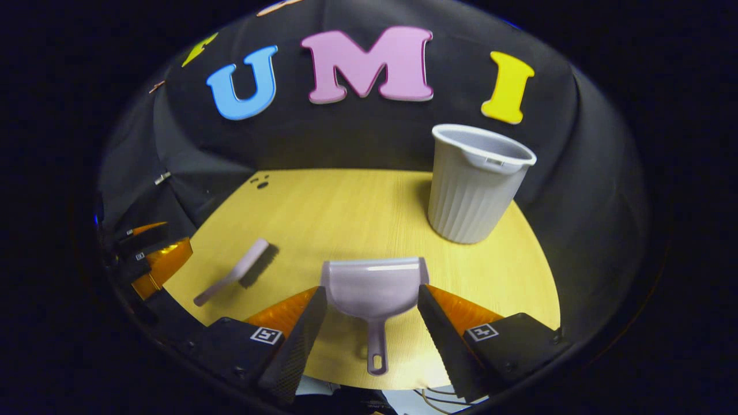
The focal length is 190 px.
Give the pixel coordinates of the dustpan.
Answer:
(375, 288)

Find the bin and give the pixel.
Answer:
(470,184)

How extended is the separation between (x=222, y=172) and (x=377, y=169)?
68.0 centimetres

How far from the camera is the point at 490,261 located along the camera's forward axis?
34.8 centimetres

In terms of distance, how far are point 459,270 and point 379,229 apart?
22.2 cm

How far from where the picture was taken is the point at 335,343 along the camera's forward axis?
0.23 metres

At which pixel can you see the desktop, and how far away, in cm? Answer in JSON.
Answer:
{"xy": [346, 207], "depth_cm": 52.0}

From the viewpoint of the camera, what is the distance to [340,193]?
576 mm

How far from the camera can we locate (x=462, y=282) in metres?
0.32

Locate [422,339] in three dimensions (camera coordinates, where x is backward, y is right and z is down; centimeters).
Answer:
(-23.3, 8.9, 24.6)

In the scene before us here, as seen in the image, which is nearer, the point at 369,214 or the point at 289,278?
the point at 289,278

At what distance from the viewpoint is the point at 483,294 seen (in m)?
0.29

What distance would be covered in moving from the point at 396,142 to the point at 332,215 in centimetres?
34.1

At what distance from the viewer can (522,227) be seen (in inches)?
16.72

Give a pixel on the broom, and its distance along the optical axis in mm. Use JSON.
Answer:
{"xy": [237, 275], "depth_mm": 268}

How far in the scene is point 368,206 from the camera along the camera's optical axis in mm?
522

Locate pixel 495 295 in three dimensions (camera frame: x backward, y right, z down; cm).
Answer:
(-28.0, 26.0, 19.6)

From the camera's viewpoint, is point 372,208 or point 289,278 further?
point 372,208

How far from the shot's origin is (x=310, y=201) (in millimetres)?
545

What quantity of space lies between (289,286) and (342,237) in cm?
18.0
